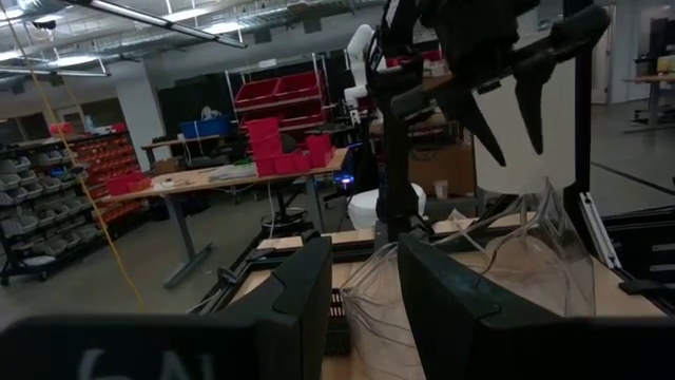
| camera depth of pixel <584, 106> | 56.8 cm |
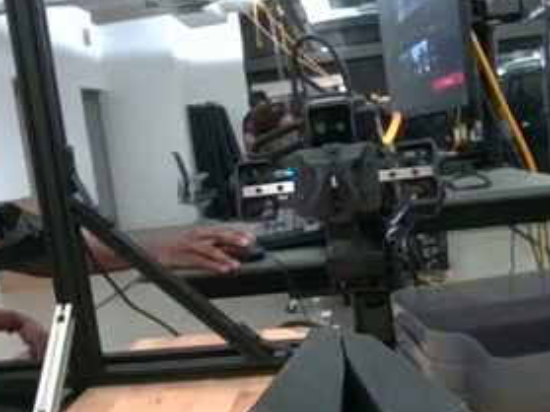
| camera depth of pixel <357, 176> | 56.3 cm |
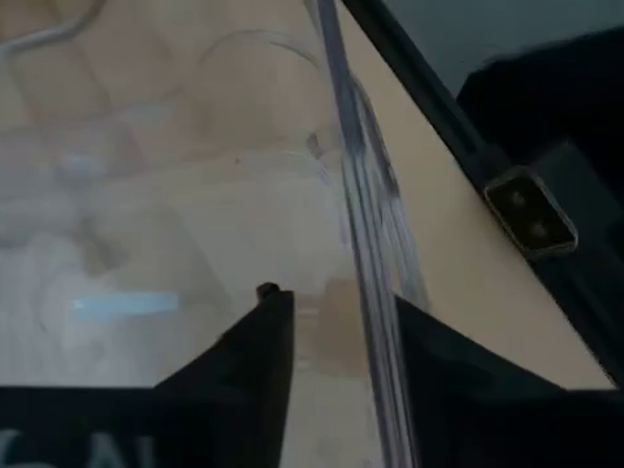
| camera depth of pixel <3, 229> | 23.8 cm |
